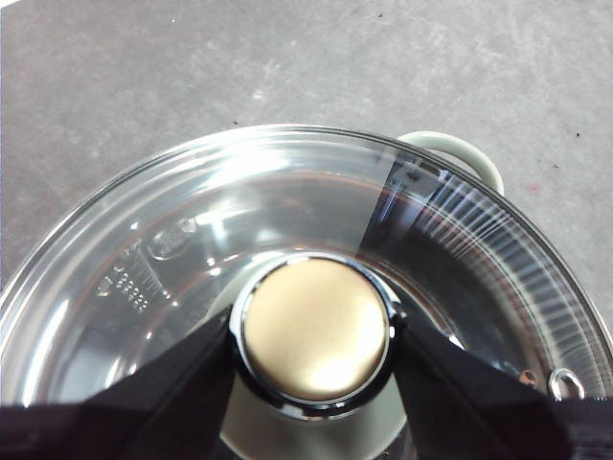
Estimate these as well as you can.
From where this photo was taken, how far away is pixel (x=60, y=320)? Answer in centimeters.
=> 17.8 cm
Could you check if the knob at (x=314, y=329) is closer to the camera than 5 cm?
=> no
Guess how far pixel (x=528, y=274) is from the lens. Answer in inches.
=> 7.5 in
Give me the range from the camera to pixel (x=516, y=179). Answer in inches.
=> 15.3 in
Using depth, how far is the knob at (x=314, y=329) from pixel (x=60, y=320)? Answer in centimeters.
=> 12.5 cm
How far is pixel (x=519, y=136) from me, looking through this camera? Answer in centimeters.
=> 41.4 cm
